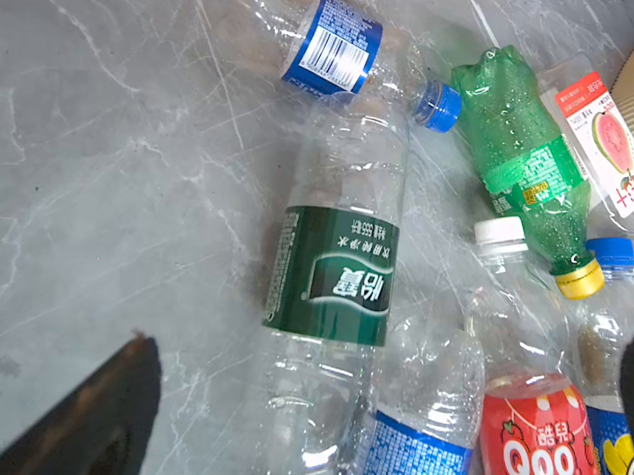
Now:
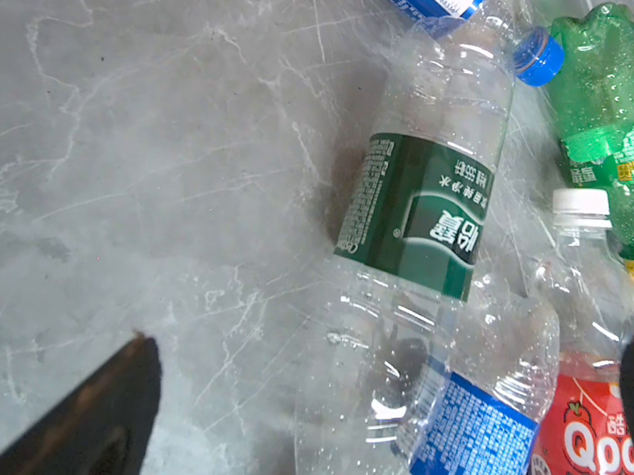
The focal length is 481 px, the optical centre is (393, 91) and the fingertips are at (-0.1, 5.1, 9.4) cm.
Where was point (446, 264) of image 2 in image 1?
[356, 315]
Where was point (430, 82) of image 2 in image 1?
[332, 153]
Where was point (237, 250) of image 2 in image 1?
[177, 336]
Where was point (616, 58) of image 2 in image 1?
[506, 95]
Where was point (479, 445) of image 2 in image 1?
out of view
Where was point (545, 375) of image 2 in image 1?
[466, 401]
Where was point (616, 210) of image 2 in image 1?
[533, 232]
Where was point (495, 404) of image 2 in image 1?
[419, 437]
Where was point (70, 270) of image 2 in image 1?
[22, 383]
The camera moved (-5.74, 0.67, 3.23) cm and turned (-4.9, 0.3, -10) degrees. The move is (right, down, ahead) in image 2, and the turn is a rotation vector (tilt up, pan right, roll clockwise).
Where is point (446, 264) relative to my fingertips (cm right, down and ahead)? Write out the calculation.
In image 1: (356, 315)
Lens distortion: small
With the camera's turn undone = (356, 315) rotated by (4.9, -0.3, 10) degrees = (321, 257)
Parallax in x = 321 - 446 = -125 px
Pixels from centre = 321 - 393 = -72 px
Depth = (focal length * move right - pixels from centre * move ahead) / parallax = (481 * (-5.74) - (-72) * 3.23) / (-125) = (-2760.94 - (-232.56)) / (-125) = -2528.38 / (-125) = 20.2 cm
Right of the camera ≈ 2.2 cm
Down from the camera ≈ 6.8 cm
Offset = (right, down, depth) - fingertips = (2.2, 6.8, 20.2) - (-0.1, 5.1, 9.4) = (2.3, 1.7, 10.8) cm
Would the fingertips close on that exact spot? no
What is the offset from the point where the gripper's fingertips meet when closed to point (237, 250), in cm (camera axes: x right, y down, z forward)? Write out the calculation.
In image 1: (177, 336)
Lens distortion: small
With the camera's turn undone = (177, 336) rotated by (4.9, -0.3, 10) degrees = (147, 248)
Parallax in x = 147 - 237 = -90 px
Pixels from centre = 147 - 393 = -246 px
Depth = (focal length * move right - pixels from centre * move ahead) / parallax = (481 * (-5.74) - (-246) * 3.23) / (-90) = (-2760.94 - (-794.58)) / (-90) = -1966.36 / (-90) = 21.8 cm
Right of the camera ≈ -7.1 cm
Down from the camera ≈ 6.8 cm
Offset = (right, down, depth) - fingertips = (-7.1, 6.8, 21.8) - (-0.1, 5.1, 9.4) = (-7.0, 1.7, 12.4) cm
Would the fingertips close on that exact spot? no
